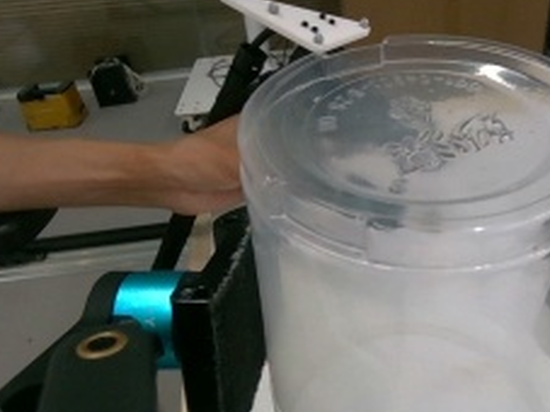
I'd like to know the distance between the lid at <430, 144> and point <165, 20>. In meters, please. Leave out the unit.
2.68

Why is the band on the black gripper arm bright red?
It's actually bright blue.

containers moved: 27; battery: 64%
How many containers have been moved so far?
27 containers.

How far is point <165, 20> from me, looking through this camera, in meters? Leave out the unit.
2.57

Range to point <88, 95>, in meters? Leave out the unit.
2.67

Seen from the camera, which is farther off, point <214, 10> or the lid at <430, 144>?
point <214, 10>

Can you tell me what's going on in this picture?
A clear plastic container with an embossed lid sits against a black gripper, while a person's arm reaches in from the left and some equipment stands in the background.

